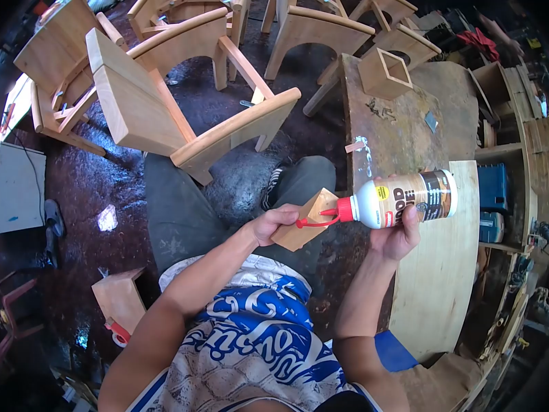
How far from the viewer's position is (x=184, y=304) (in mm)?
337

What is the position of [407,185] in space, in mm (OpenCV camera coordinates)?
(173, -28, 235)

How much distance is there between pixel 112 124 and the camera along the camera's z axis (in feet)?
0.811

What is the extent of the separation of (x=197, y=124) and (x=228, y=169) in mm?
313

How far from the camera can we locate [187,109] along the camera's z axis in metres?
1.045

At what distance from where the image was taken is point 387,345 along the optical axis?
3.688ft

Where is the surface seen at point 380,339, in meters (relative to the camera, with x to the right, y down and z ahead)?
(0.830, 1.025, 1.241)

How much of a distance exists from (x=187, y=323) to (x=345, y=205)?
37.0cm

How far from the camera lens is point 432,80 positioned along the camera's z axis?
1069mm

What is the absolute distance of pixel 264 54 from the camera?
1.101 metres

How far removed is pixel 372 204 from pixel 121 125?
15.31 inches

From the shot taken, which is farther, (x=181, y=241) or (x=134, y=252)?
(x=134, y=252)

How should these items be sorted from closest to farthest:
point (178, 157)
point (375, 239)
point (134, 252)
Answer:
point (375, 239) < point (178, 157) < point (134, 252)

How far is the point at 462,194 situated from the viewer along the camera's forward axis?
97.4 cm

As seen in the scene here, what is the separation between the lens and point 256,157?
3.530 feet

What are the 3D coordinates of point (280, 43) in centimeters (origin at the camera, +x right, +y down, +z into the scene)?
(2.7, -74.0, 74.5)

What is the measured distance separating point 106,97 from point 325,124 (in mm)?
1153

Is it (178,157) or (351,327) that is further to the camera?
(178,157)

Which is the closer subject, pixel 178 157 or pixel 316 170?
pixel 178 157

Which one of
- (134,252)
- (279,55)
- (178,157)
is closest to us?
(178,157)

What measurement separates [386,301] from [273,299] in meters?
1.325

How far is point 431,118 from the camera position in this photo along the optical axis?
71.6cm

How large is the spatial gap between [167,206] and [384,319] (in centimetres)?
165.0
